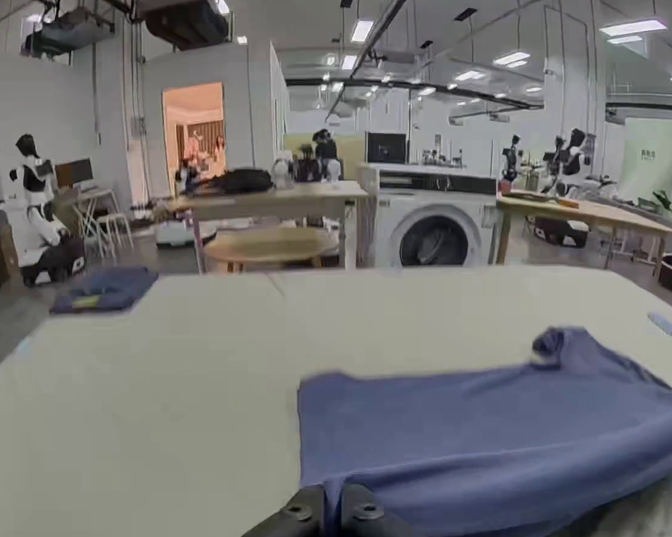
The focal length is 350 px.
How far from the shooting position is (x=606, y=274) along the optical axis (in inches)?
44.20

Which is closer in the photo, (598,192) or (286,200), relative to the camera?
(286,200)

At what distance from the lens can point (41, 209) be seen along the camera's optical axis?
104.16 inches

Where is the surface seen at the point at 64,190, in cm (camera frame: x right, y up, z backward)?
(-375.2, 129.0, -387.5)

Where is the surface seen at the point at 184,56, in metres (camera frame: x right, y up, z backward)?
(-2.619, 3.949, -5.234)

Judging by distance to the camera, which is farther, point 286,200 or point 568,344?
point 286,200

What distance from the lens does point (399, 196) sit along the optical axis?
1.509 metres

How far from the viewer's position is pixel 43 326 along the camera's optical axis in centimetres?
66.5

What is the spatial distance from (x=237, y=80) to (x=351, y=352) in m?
6.319

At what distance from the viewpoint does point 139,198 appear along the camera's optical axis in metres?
5.425

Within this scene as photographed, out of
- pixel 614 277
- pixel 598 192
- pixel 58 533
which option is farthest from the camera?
pixel 598 192

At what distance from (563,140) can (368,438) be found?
6070 mm

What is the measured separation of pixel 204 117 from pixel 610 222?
642.2cm

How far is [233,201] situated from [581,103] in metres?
7.031

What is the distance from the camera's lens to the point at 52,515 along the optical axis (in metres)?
0.231

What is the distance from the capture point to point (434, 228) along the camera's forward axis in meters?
1.602

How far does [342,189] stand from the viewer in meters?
1.676

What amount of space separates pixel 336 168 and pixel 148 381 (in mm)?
2650

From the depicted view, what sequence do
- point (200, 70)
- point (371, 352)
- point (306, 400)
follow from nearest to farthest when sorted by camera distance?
point (306, 400) → point (371, 352) → point (200, 70)

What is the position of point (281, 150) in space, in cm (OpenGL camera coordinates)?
(-108.9, 245.3, -686.7)

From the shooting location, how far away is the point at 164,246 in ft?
12.305

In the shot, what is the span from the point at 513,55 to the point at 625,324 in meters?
8.161

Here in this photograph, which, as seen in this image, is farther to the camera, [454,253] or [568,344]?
[454,253]
